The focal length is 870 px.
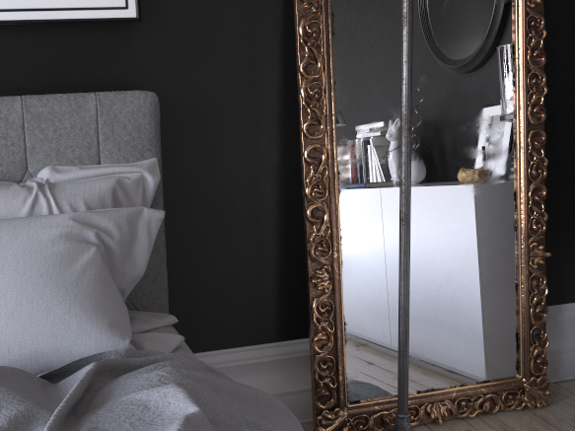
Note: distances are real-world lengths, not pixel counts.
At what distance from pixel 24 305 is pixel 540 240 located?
207cm

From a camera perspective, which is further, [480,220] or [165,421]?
[480,220]

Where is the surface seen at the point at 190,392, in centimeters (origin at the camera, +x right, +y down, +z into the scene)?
(-22, 39, 193)

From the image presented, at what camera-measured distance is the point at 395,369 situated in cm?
328

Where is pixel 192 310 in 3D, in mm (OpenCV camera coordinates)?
(-346, 346, 3170)

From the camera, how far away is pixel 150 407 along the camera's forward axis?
185 cm

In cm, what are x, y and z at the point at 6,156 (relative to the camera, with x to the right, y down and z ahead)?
(-87, -18, 268)

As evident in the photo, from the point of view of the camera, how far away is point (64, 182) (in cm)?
271

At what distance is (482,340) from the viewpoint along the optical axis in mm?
3395

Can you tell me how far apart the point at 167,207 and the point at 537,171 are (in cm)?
142

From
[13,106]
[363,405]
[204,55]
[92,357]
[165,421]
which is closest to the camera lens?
[165,421]

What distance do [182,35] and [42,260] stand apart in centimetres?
106

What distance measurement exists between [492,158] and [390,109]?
18.2 inches

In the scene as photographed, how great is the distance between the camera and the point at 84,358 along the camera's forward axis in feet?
7.22

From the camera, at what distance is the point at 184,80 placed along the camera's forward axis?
3.01 m

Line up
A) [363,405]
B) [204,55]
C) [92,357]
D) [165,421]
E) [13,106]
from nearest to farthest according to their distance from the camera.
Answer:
[165,421], [92,357], [13,106], [204,55], [363,405]

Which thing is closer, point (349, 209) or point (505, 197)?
point (349, 209)

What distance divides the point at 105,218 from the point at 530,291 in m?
1.78

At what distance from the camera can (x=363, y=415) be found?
3.23m

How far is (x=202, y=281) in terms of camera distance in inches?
124

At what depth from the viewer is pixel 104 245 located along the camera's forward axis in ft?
7.99

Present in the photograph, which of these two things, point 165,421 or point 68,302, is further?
point 68,302

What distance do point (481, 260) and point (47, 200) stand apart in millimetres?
1664
